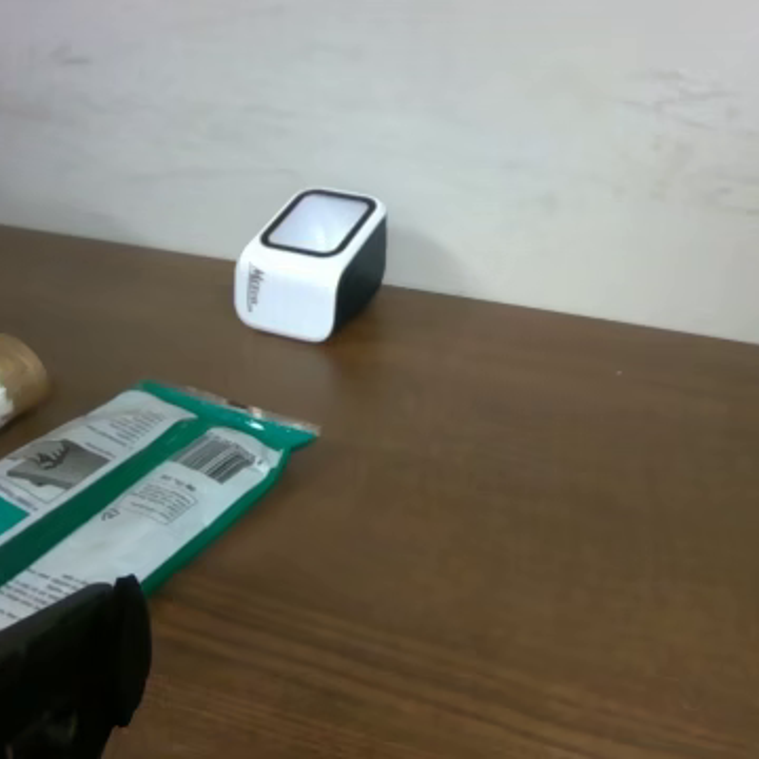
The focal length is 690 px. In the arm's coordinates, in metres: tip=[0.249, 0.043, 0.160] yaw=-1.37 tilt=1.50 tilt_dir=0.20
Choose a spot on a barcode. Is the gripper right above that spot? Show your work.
Barcode: at (216, 456)
Going straight down, the gripper lands: below the picture
Gap right in the picture ≈ -0.133 m
Gap up in the picture ≈ 0.240 m
Picture right, in the arm's axes = (cos(yaw), sin(yaw)) = (cos(-1.37), sin(-1.37)) = (0.199, -0.980)
Picture up, in the arm's axes = (-sin(yaw), cos(yaw)) = (0.980, 0.199)
Move = gap right · picture right + gap up · picture up = -0.133 · (0.199, -0.980) + 0.240 · (0.980, 0.199) = (0.209, 0.178) m
New position = tip + move = (0.249, 0.043) + (0.209, 0.178) = (0.458, 0.221) m
Length of the move = √(0.209² + 0.178²) = 0.275 m
Lined up (within 0.02 m)? 0.275 ≥ 0.02, so no
